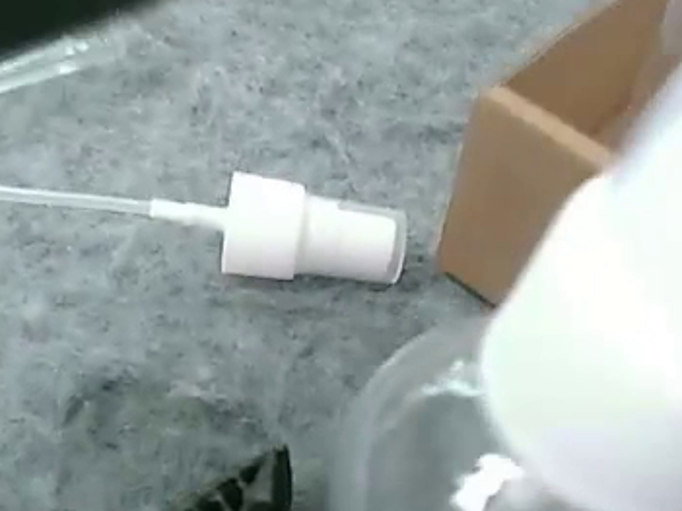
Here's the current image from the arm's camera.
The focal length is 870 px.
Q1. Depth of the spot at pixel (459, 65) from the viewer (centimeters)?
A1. approx. 28.2 centimeters

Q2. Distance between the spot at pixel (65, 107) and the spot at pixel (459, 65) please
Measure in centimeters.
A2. approx. 12.1 centimeters

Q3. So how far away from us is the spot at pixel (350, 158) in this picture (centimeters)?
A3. approx. 24.7 centimeters

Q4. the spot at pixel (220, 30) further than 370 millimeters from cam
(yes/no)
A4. no

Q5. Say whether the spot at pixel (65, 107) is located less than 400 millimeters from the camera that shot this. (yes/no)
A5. yes

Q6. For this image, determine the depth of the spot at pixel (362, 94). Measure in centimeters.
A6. approx. 26.7 centimeters

